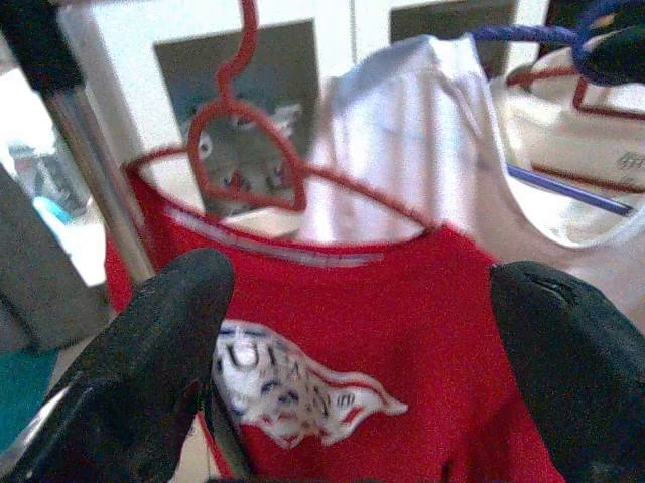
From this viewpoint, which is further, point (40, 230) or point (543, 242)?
point (40, 230)

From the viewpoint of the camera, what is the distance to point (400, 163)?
0.285 metres

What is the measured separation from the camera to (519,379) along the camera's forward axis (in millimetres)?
87

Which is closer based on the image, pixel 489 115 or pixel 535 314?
pixel 535 314

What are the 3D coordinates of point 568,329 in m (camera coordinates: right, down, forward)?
(0.042, 0.015, 0.070)

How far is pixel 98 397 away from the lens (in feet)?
0.182

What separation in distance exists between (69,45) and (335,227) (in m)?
0.208

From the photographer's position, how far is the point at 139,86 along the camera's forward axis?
22.54 inches

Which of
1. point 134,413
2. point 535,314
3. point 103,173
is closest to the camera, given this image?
point 134,413

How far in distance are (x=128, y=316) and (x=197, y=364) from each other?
0.055 ft

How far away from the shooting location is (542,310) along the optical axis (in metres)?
0.078

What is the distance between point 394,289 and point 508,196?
103mm

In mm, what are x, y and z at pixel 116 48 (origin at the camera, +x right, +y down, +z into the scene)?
(-284, -261, 539)

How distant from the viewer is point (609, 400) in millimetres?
61

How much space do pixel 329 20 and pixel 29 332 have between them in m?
1.007

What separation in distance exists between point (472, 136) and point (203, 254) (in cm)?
21.3

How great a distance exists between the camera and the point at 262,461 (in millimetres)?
413

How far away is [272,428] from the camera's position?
0.387m

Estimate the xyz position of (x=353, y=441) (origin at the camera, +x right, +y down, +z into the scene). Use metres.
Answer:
(0.021, 0.163, 0.331)

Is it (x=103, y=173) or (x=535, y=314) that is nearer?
(x=535, y=314)

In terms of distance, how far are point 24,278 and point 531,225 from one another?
1.066 m

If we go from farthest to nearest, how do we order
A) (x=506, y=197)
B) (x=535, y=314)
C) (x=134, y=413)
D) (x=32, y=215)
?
1. (x=32, y=215)
2. (x=506, y=197)
3. (x=535, y=314)
4. (x=134, y=413)

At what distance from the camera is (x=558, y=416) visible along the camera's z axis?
0.238 feet
